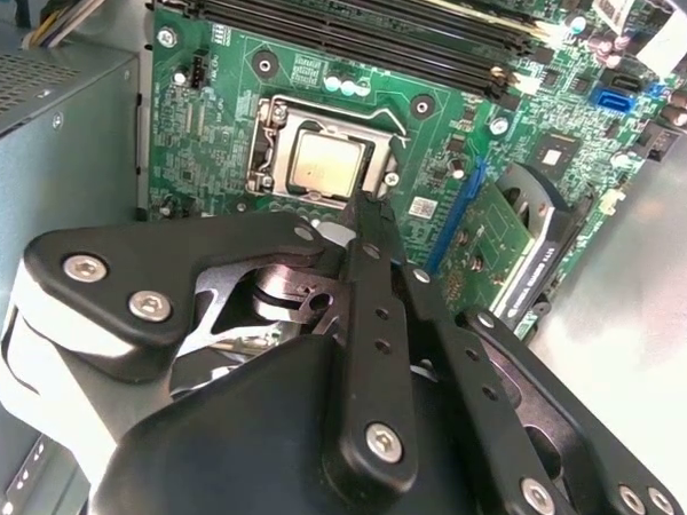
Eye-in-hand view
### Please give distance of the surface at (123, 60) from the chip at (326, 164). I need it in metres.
0.103 metres

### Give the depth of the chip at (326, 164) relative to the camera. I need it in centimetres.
I'd estimate 22.5 centimetres.

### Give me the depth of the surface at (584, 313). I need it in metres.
That's 0.272 metres.

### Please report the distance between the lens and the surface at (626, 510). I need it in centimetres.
About 7.8 centimetres from the camera.

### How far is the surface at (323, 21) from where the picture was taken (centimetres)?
The surface at (323, 21) sits about 18.9 centimetres away.

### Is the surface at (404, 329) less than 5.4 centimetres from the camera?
no

